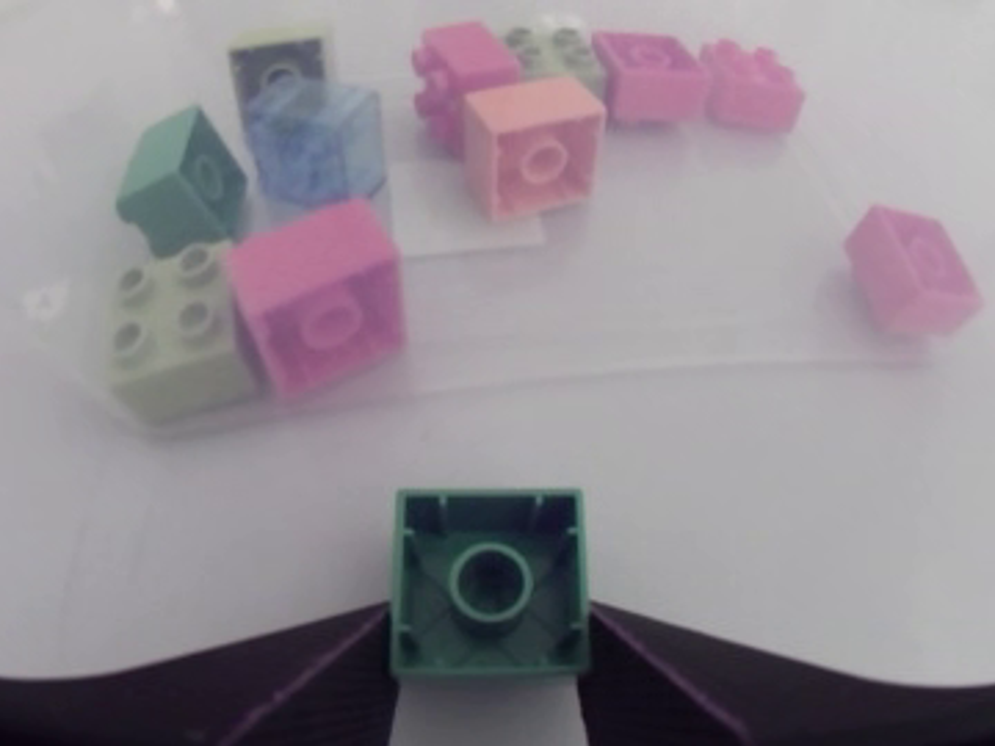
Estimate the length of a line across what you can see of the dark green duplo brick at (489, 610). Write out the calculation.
Actual span ≈ 3.0 cm
Edges: (489, 493), (489, 675)
Apparent span = 675 − 493 = 182 px
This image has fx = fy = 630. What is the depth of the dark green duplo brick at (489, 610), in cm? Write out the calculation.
Distance = focal length × actual span ÷ apparent span = 630 × 3.0 ÷ 182 = 10.4 cm
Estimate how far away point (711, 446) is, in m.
0.13
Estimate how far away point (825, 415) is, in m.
0.14
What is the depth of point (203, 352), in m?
0.12
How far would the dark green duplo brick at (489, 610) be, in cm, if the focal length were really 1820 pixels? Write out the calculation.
Distance = focal length × actual span ÷ apparent span = 1820 × 3.0 ÷ 182 = 30.0 cm
